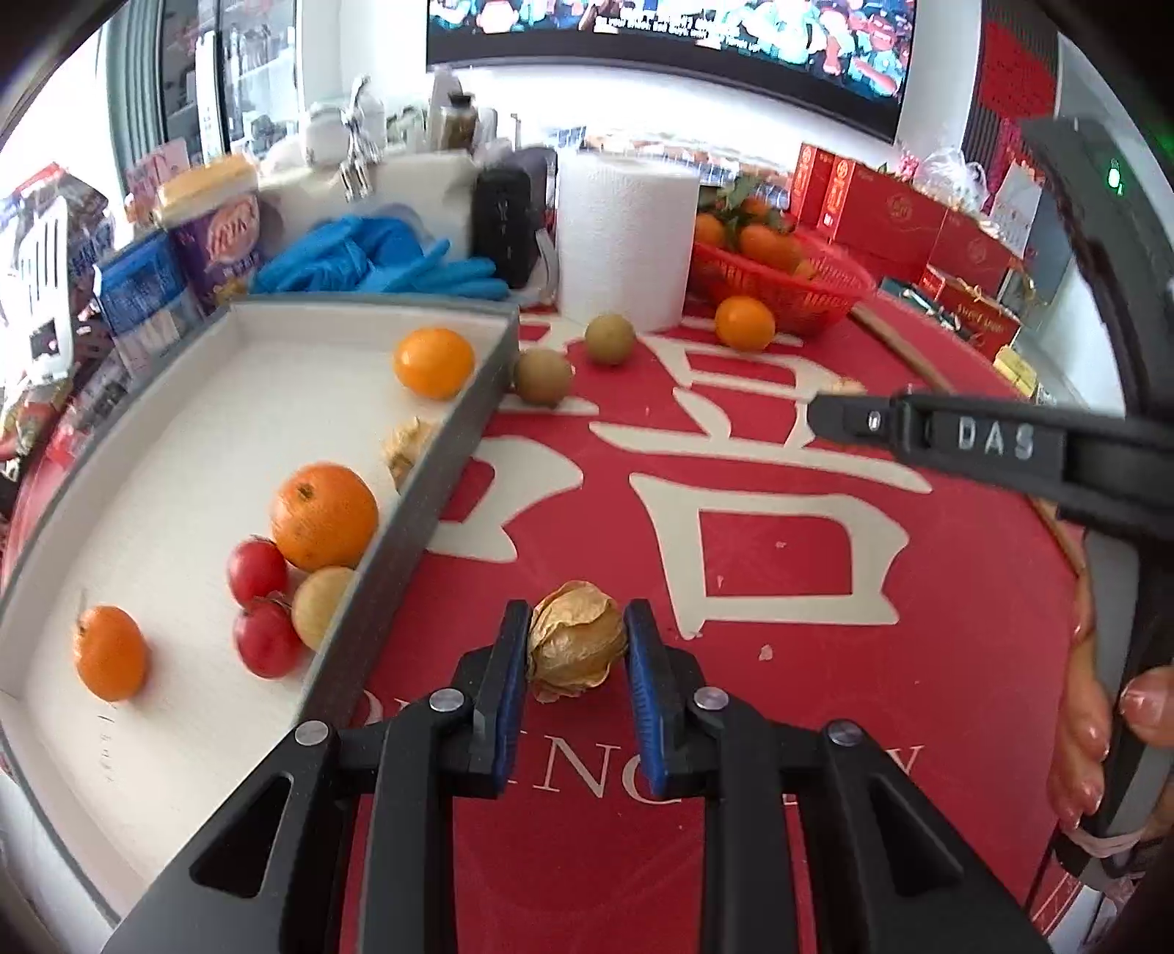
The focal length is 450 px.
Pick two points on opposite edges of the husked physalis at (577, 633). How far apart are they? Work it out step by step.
Physical size ≈ 3.0 cm
Endpoints: (577, 580), (577, 696)
Apparent size = 696 - 580 = 116 px
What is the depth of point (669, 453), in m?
0.19
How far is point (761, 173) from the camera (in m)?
1.16
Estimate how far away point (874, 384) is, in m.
0.25
